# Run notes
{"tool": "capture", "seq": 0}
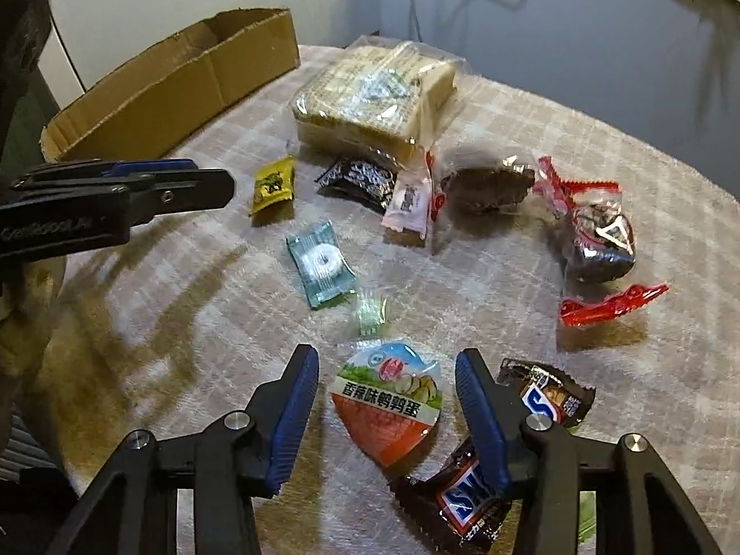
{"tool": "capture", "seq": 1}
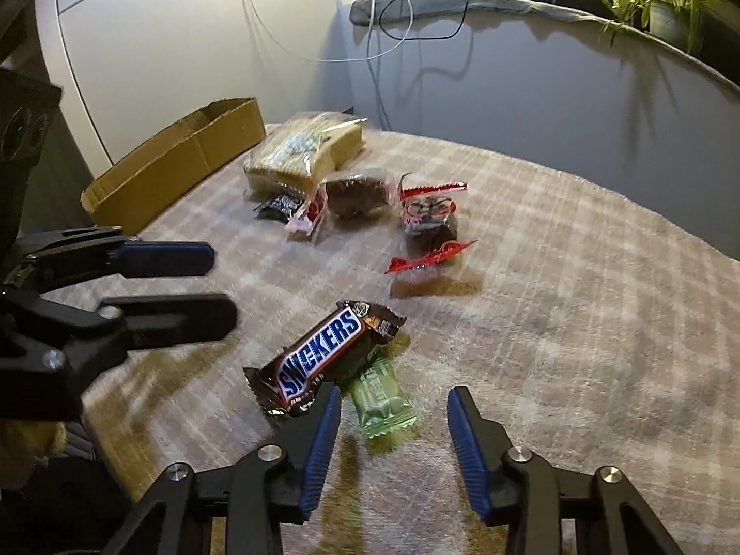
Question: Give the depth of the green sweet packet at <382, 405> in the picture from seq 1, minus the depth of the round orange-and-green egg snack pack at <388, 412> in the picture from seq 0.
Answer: 26 millimeters

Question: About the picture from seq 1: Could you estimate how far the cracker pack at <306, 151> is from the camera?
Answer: 246 millimeters

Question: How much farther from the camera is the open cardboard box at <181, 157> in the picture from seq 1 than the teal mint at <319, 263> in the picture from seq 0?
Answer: 111 millimeters

